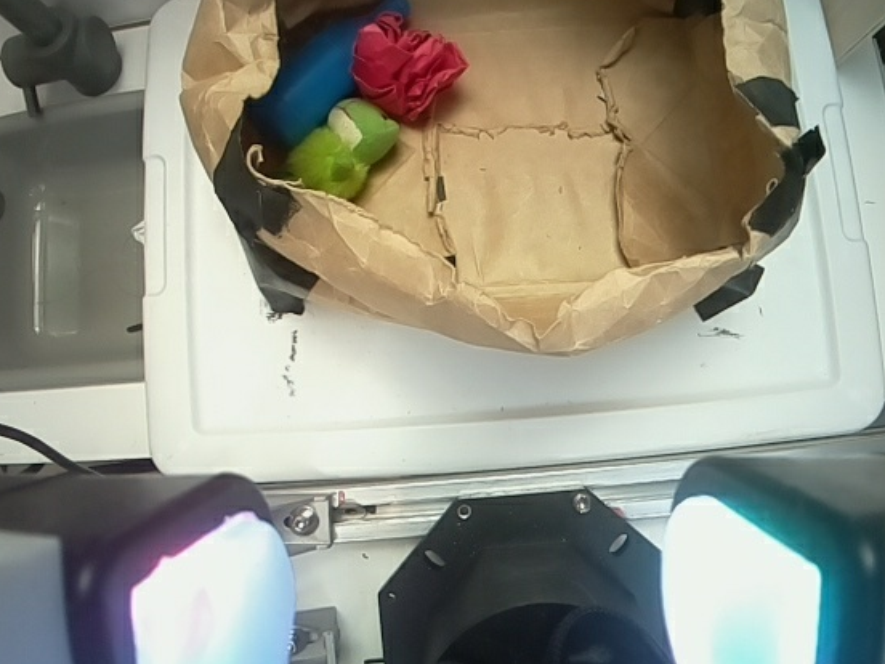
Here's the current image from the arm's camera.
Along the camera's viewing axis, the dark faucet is 28.0 cm out.
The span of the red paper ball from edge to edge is 4.9 cm.
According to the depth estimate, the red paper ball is 26.4 cm from the camera.
